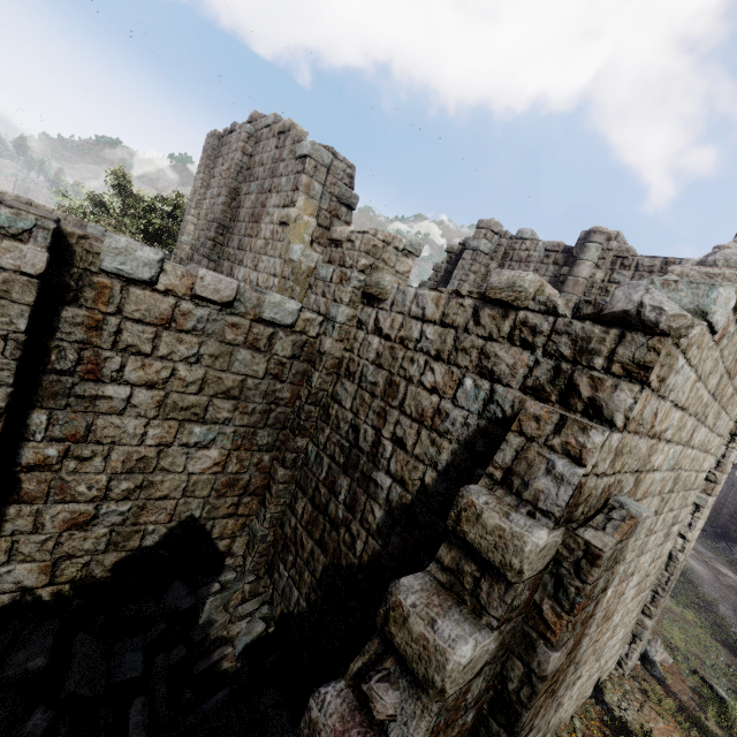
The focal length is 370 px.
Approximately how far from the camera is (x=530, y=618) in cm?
347

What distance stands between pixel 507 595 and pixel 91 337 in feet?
18.6

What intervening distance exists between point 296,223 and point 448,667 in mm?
9692

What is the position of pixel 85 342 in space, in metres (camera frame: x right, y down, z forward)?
(-3.75, -0.34, 4.89)

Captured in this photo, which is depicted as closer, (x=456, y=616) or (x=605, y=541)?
(x=456, y=616)

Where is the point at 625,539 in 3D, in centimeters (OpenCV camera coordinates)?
(253, 168, 362)

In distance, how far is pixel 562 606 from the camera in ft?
10.8

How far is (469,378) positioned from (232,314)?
381 centimetres

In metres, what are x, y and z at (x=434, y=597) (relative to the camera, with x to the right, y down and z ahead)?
(0.58, 2.00, 3.23)

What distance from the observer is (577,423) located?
3.34 m

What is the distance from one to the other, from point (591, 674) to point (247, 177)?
17281mm

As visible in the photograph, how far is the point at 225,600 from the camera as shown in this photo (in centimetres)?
673

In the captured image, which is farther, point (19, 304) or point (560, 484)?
point (19, 304)

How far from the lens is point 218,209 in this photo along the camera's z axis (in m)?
13.6

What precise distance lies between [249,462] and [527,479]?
524 centimetres

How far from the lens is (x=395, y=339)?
603 cm

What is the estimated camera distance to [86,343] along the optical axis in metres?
4.90

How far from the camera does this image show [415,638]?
298 cm

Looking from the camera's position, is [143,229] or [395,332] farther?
[143,229]

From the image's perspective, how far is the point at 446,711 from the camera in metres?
2.96

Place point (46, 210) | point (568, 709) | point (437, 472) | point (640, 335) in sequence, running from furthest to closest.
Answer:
point (46, 210) > point (568, 709) > point (437, 472) > point (640, 335)

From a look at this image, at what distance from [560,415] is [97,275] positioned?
18.6 ft

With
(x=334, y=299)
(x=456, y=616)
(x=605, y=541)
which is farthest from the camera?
(x=334, y=299)
